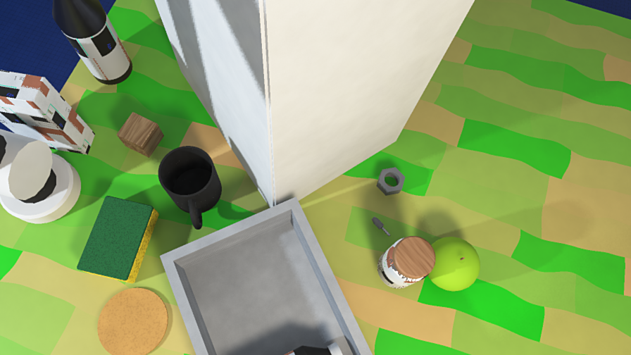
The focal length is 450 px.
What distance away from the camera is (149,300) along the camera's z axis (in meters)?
0.646

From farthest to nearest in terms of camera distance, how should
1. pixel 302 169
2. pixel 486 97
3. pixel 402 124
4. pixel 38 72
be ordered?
1. pixel 38 72
2. pixel 486 97
3. pixel 402 124
4. pixel 302 169

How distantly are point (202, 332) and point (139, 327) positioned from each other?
0.109 metres

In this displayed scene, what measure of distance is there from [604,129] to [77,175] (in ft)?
2.931

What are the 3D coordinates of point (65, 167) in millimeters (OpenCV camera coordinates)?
(-375, -14, 674)

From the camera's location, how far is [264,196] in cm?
69.4

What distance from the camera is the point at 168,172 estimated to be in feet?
2.194

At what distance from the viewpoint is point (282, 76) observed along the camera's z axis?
1.161 feet

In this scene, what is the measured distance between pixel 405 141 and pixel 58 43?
58.83 inches

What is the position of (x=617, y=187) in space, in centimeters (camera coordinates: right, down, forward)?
(51.2, 1.7, 76.4)

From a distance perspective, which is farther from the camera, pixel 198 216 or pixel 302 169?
pixel 198 216

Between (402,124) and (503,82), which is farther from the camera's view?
(503,82)

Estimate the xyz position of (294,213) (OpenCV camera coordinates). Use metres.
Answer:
(-0.030, 0.051, 0.632)

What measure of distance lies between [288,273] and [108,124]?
38.5cm

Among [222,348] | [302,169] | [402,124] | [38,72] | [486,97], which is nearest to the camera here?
[302,169]

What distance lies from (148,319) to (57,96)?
1.089 feet

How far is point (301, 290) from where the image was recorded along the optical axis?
0.667 meters

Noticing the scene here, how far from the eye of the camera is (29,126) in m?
0.641

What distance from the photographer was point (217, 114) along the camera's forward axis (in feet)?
2.211

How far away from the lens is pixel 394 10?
0.371m

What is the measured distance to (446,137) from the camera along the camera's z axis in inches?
30.51

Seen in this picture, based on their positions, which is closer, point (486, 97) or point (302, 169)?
point (302, 169)

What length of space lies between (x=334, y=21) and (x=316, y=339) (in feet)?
1.534
